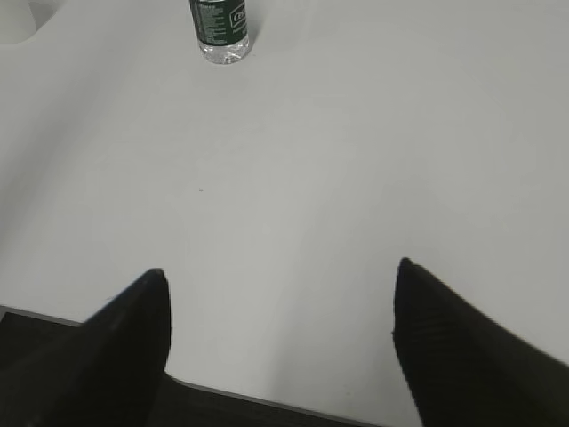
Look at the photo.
<question>Is the gripper going to be short of the bottle located at <220, 20> even after moving 260 mm in the direction it points?</question>
<answer>yes</answer>
<question>which way in the cam pic up or down so the jaws face the bottle located at <220, 20>
Answer in a sentence.</question>
<answer>For the fingers to point right at the bottle located at <220, 20>, the wrist-cam view says move up.</answer>
<question>Give the horizontal offset in the image from the fingertips to the bottle located at <220, 20>. Answer in a sentence.</question>
<answer>Lining my fingers up with the bottle located at <220, 20> takes a sideways move of 58 mm to the left.</answer>
